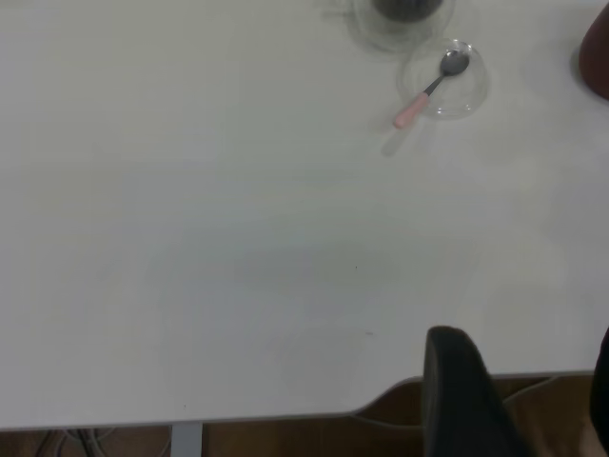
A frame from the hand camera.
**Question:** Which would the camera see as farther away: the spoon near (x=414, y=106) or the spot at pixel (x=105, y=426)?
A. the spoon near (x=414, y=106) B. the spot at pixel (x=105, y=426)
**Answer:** A.

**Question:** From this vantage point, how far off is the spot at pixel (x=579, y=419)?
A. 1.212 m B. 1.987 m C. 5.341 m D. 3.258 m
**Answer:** A.

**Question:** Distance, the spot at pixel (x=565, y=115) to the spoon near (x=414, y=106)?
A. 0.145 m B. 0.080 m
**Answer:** A.

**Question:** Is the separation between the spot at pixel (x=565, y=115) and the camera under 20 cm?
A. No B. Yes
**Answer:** A.

